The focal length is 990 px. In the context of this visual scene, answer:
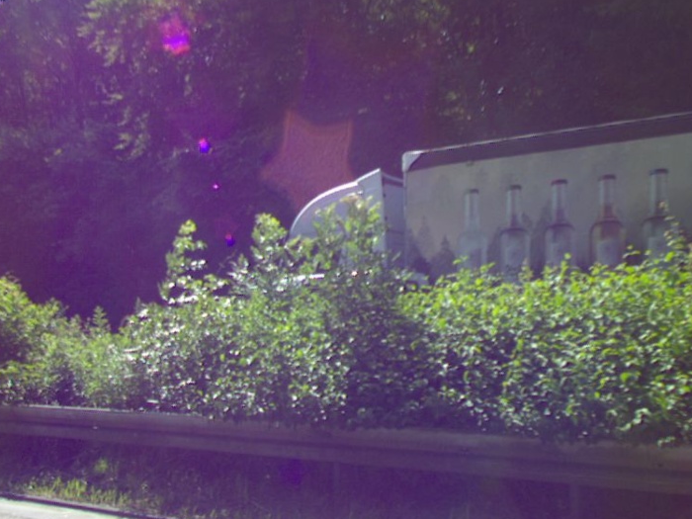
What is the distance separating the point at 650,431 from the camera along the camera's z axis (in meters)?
6.08

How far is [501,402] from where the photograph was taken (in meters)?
6.65

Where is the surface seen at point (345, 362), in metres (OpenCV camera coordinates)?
(-0.02, 0.77, 7.65)

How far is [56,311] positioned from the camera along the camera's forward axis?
11865 mm

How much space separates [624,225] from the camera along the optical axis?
1395 centimetres

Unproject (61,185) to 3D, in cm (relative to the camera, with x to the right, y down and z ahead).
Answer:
(-1014, -258, 3455)

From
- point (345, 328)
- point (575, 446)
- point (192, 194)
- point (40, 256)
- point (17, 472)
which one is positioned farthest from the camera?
point (40, 256)

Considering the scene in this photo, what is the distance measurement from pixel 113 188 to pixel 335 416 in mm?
27334

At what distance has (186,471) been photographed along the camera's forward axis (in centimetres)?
897

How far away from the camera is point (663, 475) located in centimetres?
611

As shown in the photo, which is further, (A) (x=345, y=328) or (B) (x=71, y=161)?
(B) (x=71, y=161)

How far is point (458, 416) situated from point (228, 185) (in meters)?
24.2

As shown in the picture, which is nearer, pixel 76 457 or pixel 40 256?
pixel 76 457

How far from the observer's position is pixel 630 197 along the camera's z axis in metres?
13.9

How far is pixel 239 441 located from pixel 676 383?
3.50m

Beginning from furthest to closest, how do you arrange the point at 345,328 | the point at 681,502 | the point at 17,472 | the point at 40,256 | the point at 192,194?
the point at 40,256
the point at 192,194
the point at 17,472
the point at 345,328
the point at 681,502

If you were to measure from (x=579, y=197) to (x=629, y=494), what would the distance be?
7.50 m

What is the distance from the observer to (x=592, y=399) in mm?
6302

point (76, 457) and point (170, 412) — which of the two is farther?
point (76, 457)

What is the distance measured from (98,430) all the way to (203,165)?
732 inches

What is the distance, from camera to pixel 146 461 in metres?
9.29

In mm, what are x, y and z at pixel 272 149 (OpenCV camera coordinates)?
(-2066, -2912, 27162)

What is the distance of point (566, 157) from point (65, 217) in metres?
26.5
